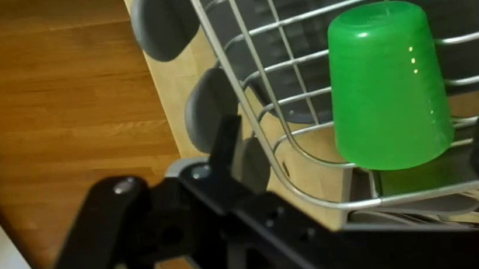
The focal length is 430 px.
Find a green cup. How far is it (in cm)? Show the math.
Location: (389, 90)
Opposite edges: (367, 4), (401, 169)
Apparent size = sqrt((401 - 367)^2 + (169 - 4)^2) = 168 px
True size: about 10.2 cm
Distance = focal length * true size / apparent size = 430 * 10.2 / 168 = 26.1 cm
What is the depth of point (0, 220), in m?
2.08
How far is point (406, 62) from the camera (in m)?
0.24
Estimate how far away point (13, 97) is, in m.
1.64
